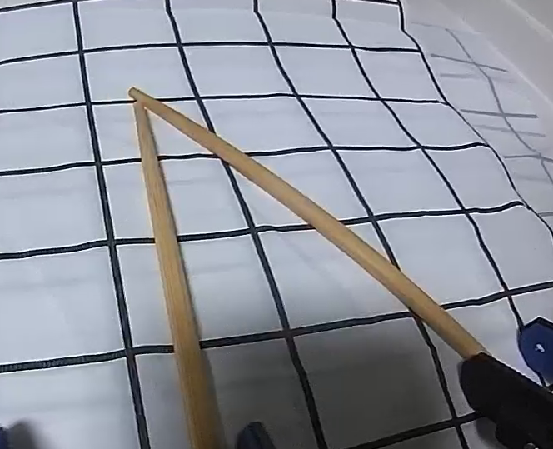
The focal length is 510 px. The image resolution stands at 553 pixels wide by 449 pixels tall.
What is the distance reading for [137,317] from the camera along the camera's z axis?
0.456 feet

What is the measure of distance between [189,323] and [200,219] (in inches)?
1.66

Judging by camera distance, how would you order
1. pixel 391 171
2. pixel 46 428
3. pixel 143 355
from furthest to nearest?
1. pixel 391 171
2. pixel 143 355
3. pixel 46 428

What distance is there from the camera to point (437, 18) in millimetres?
383

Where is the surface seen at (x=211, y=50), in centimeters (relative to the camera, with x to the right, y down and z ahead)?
(-2.8, -8.5, 24.1)

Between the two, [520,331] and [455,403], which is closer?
[455,403]

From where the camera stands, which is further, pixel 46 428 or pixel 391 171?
pixel 391 171

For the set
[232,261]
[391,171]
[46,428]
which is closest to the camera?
[46,428]

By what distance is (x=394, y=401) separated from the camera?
0.143 meters

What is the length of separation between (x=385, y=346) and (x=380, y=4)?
0.219 meters

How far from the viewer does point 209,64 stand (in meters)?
0.235

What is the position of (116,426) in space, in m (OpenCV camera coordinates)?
(-0.039, 0.051, 0.116)

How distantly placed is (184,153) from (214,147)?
1.2 centimetres

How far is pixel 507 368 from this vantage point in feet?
0.456

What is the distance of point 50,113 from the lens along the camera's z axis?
0.192 metres

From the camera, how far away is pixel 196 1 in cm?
25.2

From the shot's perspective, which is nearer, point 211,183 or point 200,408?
point 200,408

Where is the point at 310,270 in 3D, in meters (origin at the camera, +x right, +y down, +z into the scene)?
(0.011, 0.015, 0.167)

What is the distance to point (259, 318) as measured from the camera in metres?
0.150

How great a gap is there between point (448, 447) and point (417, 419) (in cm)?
1.3

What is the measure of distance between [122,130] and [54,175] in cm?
3.5

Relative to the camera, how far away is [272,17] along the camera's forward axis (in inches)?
10.44

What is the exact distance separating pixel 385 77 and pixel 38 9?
181 mm
